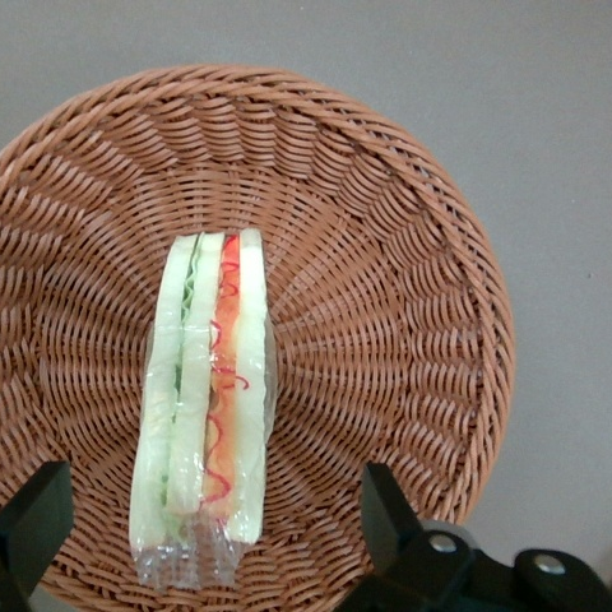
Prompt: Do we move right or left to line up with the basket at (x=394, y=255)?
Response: The answer is right.

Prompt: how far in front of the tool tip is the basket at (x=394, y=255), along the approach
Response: About 11.9 centimetres.

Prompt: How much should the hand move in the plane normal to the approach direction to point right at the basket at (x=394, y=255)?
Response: The gripper should go 8.8 centimetres to the right and 6.5 centimetres up.

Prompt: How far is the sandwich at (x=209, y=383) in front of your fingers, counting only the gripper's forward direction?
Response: 4.1 centimetres ahead.

